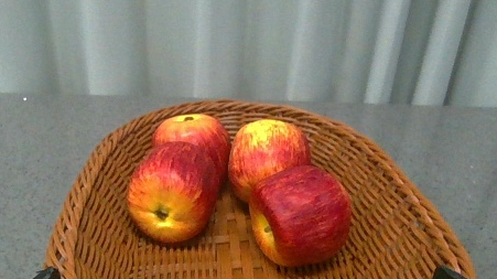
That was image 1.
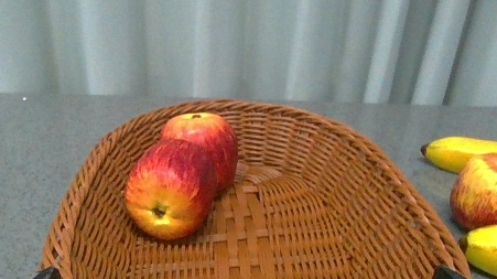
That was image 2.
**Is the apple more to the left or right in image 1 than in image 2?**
Right

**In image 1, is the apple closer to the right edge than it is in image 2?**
Yes

